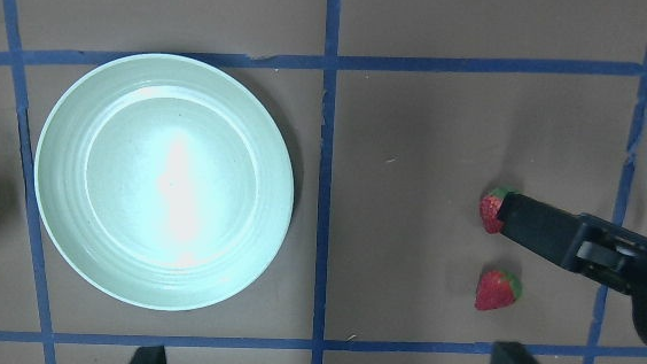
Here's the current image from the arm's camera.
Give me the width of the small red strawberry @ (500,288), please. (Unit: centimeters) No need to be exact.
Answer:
4 centimeters
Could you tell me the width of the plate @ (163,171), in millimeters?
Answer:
195 millimeters
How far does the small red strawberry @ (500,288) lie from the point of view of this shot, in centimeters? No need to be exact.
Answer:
44 centimeters
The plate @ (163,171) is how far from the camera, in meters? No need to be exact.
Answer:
0.42 meters
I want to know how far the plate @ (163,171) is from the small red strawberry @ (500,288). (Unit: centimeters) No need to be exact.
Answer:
29 centimeters
